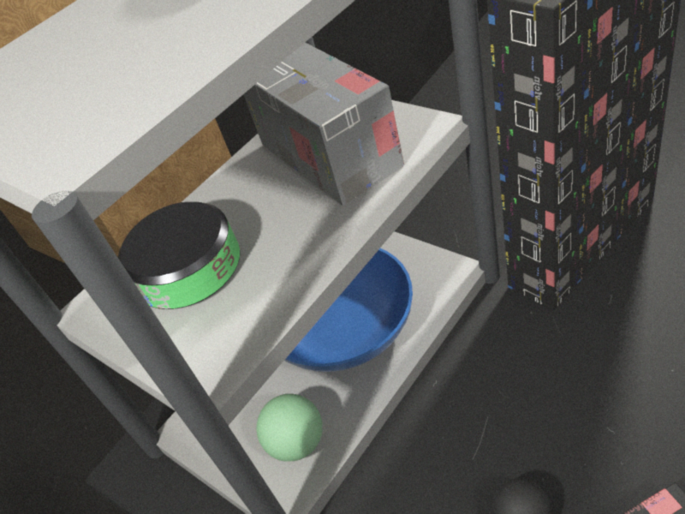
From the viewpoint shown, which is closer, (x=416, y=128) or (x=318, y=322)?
(x=416, y=128)

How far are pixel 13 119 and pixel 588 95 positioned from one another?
16.01 inches

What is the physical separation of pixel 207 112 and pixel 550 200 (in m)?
0.329

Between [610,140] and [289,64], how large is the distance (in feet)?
0.938

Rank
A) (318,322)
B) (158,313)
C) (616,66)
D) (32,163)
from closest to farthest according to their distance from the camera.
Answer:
(32,163), (158,313), (616,66), (318,322)

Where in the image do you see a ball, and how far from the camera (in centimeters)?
(289, 427), 55.5 centimeters

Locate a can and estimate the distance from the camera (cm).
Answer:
(181, 254), 47.8 cm

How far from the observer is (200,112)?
33.6 centimetres

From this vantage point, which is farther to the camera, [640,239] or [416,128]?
[640,239]

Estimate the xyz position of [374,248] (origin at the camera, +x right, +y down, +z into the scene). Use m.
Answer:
(0.024, -0.007, 0.508)

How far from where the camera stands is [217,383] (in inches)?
17.19

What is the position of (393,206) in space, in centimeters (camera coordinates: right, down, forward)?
(3.9, -3.8, 51.6)

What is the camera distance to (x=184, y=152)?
1657mm

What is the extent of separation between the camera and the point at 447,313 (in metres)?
0.666

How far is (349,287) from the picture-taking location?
708 mm

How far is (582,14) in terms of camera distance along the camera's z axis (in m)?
0.472

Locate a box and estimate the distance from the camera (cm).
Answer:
(327, 122), 47.9 cm

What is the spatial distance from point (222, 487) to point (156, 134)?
0.374 m

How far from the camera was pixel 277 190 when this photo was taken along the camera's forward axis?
562 millimetres

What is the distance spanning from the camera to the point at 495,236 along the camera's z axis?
26.04 inches
